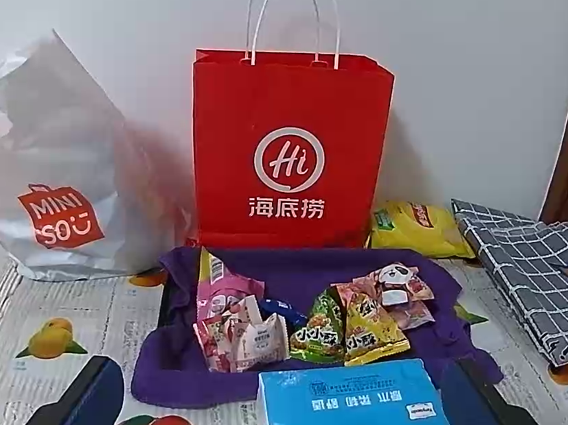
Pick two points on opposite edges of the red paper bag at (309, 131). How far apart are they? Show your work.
Actual size ≈ 22.3 cm
Opposite edges: (194, 131), (384, 131)
Size in pixels = 384 - 194 = 190 px
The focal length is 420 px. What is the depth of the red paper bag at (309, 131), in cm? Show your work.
Distance from the camera = focal length × actual size / size in pixels = 420 × 22.3 / 190 = 49.3 cm
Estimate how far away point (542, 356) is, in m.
0.445
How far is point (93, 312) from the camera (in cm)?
46.8
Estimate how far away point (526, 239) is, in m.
0.648
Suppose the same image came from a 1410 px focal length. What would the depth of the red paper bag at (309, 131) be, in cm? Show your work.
Distance from the camera = focal length × actual size / size in pixels = 1410 × 22.3 / 190 = 165.5 cm
